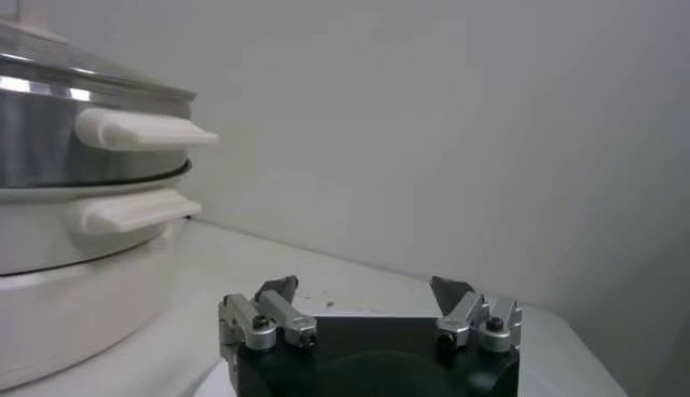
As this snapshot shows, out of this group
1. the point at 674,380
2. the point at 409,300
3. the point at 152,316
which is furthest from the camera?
the point at 674,380

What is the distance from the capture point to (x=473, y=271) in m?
0.551

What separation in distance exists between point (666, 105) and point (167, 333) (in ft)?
2.135

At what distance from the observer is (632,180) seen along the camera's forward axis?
1.607 feet

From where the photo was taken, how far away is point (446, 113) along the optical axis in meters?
0.514

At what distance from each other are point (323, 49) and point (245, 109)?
158 millimetres

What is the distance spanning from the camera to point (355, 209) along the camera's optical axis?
0.564 meters

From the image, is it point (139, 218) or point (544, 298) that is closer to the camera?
point (139, 218)

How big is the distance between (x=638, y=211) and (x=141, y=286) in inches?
24.28

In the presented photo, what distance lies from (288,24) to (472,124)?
317mm

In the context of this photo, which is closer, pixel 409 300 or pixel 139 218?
pixel 139 218

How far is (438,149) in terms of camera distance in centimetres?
52.5

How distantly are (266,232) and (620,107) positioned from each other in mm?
545

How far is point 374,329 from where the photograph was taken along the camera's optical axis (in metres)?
0.159

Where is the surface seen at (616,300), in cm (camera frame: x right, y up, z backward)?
(39.6, -14.5, -52.5)

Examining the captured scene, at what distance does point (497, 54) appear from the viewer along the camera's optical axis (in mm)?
488

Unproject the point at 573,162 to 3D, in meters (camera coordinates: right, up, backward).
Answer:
(0.314, 0.056, -0.497)

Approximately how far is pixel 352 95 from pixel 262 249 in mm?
272

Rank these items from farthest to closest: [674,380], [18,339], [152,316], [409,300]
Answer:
[674,380] → [409,300] → [152,316] → [18,339]

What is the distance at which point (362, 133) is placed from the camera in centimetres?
54.3

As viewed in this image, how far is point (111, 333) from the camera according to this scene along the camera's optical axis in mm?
283

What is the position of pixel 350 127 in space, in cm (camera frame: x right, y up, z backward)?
(0.3, 11.4, -54.5)

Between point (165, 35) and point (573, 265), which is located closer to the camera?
point (573, 265)
